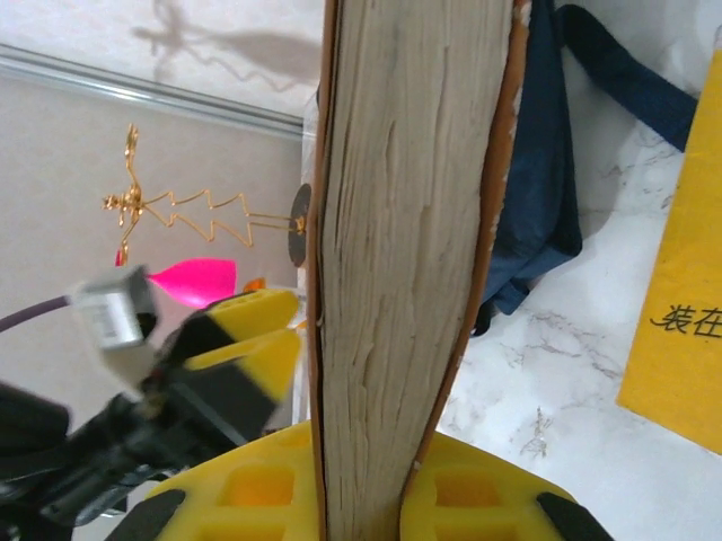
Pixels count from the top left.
range to the book at <406, 259> ... 5.5 centimeters
distance from camera to the point at <32, 229> ... 73.3 centimeters
farther from lens, the point at <484, 487> or the point at <273, 233> ... The point at <273, 233>
the point at <226, 127> camera distance ... 91.8 centimeters
the point at <126, 73> observed depth ... 80.5 centimeters
farther from viewpoint the point at <44, 499> vs the point at <91, 94> ... The point at <91, 94>
spatial distance the point at <226, 127> to the point at <126, 73> ... 19.7 centimeters
